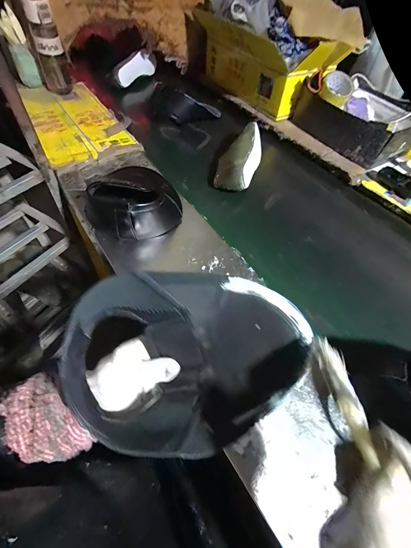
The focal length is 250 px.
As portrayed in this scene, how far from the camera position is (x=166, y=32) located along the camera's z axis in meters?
0.871

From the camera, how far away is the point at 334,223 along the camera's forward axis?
27.72 inches

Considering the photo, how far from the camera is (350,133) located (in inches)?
27.13

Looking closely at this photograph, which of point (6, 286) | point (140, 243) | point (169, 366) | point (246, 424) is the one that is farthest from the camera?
point (6, 286)

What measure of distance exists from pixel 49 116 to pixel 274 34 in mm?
668

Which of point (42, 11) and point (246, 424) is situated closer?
point (246, 424)

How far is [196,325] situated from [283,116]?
0.845m

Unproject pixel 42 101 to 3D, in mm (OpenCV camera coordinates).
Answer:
(-493, -522, 752)

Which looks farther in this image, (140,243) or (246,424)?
(140,243)

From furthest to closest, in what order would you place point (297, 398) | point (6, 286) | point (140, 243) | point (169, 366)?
point (6, 286) → point (140, 243) → point (297, 398) → point (169, 366)

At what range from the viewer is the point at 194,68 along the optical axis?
39.91 inches

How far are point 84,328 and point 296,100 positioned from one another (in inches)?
36.08

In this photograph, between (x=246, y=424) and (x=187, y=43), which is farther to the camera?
(x=187, y=43)

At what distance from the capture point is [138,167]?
62.2cm

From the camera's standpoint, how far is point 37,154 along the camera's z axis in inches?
20.24

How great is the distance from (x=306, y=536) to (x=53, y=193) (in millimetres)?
736

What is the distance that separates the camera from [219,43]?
89.9 centimetres

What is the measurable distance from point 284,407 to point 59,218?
2.768 ft

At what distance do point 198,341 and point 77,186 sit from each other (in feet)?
1.518

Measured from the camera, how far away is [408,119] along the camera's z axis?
27.40 inches

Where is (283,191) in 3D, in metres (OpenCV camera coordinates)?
(0.247, -0.261, 0.782)

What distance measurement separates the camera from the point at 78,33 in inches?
31.14

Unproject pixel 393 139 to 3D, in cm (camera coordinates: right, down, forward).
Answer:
(47.9, -34.4, 63.4)
